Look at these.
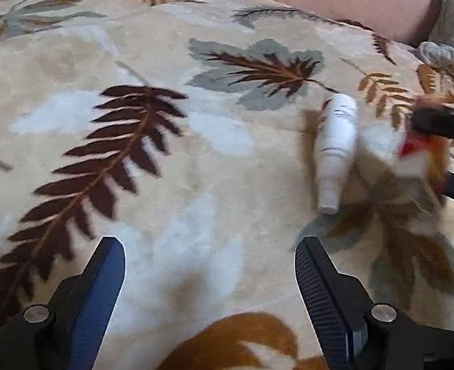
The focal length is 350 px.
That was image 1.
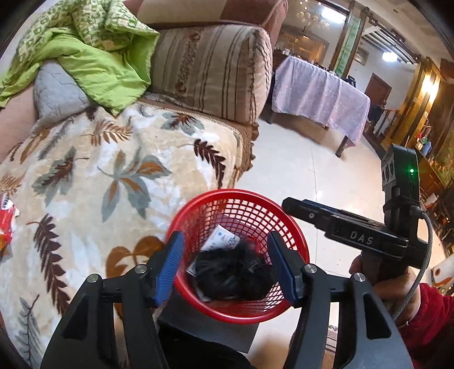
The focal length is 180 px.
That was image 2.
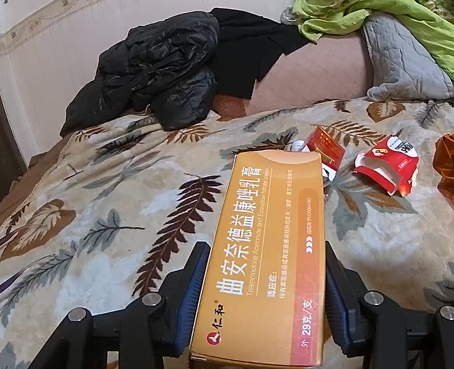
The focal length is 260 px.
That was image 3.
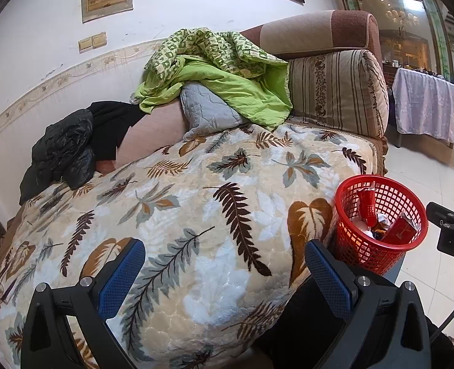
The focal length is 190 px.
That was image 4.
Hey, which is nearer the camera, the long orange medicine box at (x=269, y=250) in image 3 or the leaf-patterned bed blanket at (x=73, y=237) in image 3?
the long orange medicine box
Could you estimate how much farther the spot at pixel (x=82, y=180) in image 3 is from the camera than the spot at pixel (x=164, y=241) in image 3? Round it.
18 cm
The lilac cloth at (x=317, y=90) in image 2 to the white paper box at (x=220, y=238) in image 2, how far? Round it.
167 cm
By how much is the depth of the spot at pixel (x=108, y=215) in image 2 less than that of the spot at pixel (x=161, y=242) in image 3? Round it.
7 cm
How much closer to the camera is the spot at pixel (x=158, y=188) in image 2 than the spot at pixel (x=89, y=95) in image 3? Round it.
41 cm
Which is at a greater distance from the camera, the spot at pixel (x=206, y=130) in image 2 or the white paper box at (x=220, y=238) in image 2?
the spot at pixel (x=206, y=130) in image 2
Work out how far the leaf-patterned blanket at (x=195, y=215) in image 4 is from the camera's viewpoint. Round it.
35 cm
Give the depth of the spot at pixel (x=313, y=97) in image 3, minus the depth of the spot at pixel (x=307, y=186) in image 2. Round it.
-43 cm
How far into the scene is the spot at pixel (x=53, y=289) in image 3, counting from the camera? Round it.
24 cm
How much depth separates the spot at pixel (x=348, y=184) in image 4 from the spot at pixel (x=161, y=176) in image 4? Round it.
18 cm
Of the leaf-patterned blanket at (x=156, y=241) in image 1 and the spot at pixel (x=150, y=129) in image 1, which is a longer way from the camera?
the spot at pixel (x=150, y=129) in image 1
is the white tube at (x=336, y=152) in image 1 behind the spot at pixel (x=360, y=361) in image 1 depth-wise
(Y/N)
Y
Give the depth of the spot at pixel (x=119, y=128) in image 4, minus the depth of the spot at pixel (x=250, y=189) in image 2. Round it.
-24 cm
